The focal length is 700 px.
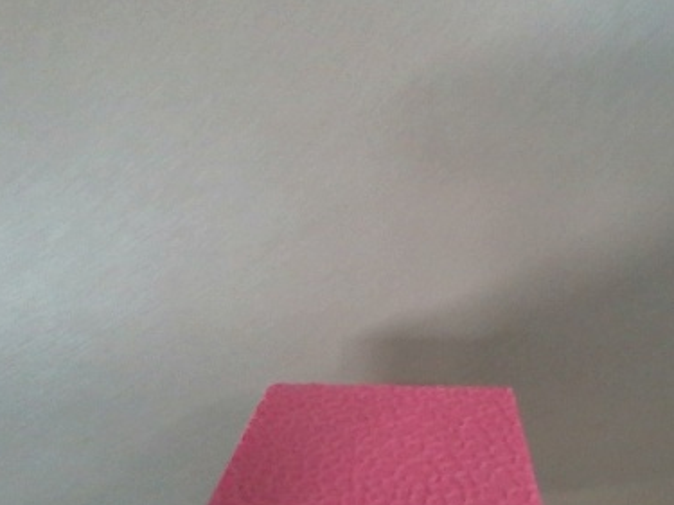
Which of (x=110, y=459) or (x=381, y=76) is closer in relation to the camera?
(x=381, y=76)

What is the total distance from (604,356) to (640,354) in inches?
0.46

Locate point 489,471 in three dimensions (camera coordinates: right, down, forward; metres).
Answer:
(0.029, 0.042, 0.128)

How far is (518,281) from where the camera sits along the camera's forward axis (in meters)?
0.210

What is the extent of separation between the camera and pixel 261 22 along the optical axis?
0.207m

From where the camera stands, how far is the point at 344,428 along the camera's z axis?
0.146 m

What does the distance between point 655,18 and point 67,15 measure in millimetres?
168

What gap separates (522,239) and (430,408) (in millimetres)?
77

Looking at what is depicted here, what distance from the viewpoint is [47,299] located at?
0.736 feet

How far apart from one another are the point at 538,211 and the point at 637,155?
34mm

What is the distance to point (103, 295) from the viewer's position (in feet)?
0.730

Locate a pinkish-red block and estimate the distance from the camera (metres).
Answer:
[372, 487], 0.124 metres

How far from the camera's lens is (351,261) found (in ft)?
0.702

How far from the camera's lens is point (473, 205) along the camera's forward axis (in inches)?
8.20

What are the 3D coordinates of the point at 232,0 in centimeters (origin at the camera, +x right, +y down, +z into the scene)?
(-2.9, -7.1, 20.8)

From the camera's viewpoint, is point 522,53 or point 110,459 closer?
point 522,53

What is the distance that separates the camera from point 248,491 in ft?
0.413
